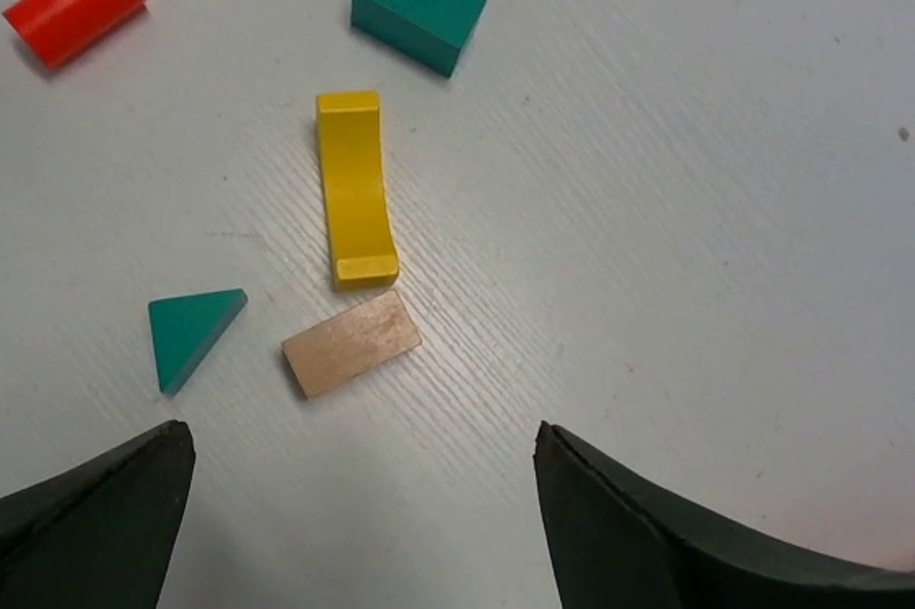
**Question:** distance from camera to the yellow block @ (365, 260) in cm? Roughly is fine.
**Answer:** approx. 25 cm

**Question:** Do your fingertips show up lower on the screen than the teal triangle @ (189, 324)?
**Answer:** yes

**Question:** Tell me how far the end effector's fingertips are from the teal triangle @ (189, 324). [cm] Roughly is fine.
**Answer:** approx. 12 cm

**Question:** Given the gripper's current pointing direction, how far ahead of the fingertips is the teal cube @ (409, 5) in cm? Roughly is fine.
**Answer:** approx. 19 cm

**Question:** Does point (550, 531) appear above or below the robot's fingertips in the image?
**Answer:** below

